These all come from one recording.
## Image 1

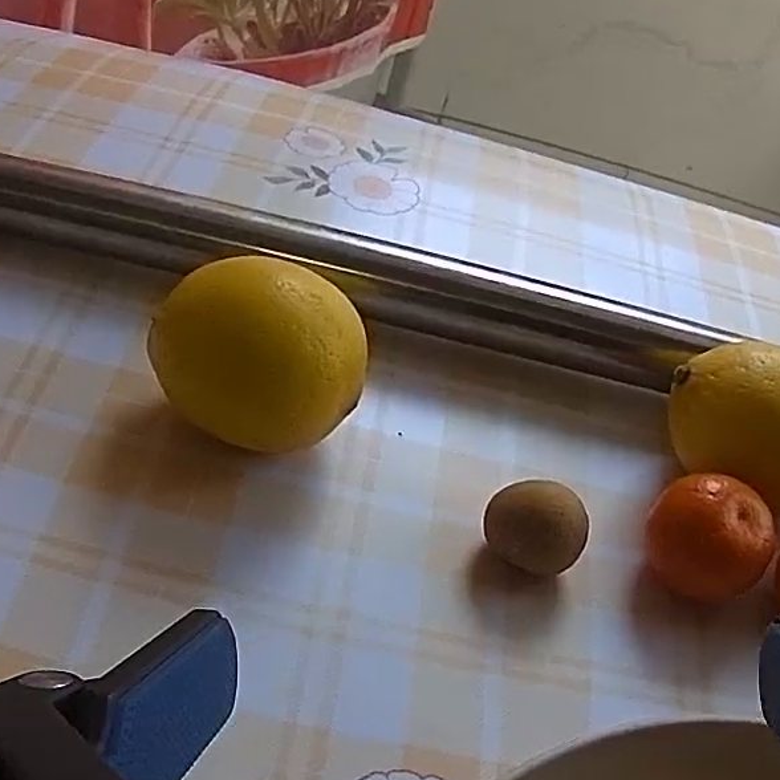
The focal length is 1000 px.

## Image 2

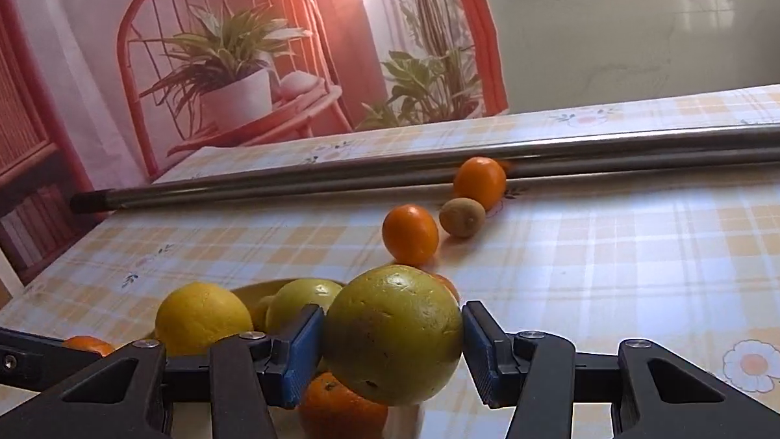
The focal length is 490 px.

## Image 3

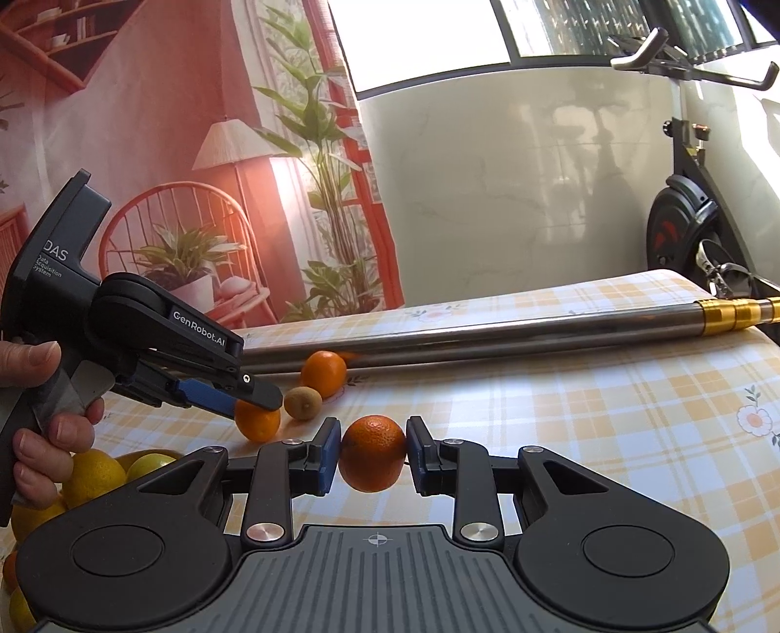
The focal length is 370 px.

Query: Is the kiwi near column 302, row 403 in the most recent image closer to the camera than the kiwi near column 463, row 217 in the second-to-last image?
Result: Yes
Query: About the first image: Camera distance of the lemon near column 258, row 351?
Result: 0.255 m
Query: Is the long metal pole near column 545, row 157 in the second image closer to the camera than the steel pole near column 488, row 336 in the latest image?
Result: No
